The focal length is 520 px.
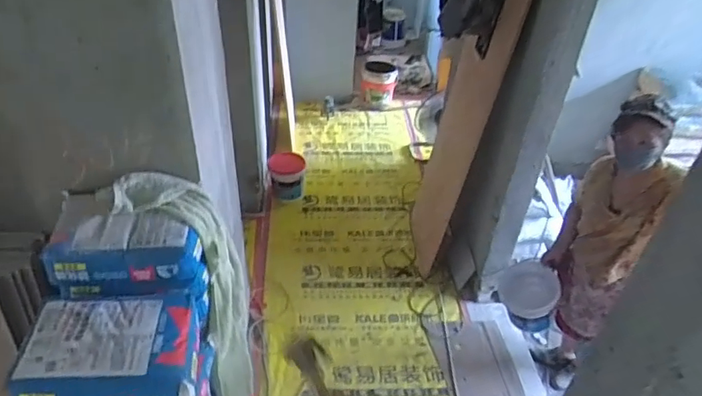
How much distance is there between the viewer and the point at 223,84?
1838 millimetres

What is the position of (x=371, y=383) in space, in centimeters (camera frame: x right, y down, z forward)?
(9.8, 88.4, 248.3)

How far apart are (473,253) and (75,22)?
2121 millimetres

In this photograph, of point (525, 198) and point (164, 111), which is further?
point (525, 198)

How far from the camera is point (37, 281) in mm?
1508

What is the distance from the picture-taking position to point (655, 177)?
5.432ft

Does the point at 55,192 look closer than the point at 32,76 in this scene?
No

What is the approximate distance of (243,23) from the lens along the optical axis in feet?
8.616

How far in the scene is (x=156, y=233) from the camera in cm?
136.0

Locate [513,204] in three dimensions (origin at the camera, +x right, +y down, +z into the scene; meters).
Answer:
(0.738, 0.031, 2.397)

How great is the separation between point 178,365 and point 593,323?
5.800ft

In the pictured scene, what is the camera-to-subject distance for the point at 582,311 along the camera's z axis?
7.366ft

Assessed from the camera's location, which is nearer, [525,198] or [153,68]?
[153,68]

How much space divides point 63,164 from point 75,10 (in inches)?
18.10

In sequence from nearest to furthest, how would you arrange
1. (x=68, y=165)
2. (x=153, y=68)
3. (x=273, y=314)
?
(x=153, y=68), (x=68, y=165), (x=273, y=314)

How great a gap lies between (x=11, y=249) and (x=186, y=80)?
0.783m

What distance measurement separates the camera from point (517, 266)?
2474mm

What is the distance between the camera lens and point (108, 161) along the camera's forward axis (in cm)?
146.3

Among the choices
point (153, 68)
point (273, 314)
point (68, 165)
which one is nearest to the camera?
point (153, 68)

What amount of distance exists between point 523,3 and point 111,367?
187.0cm

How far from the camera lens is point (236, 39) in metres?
2.657

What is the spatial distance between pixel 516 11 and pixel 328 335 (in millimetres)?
1711

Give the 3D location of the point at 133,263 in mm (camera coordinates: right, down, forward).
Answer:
(-569, 172, 1337)
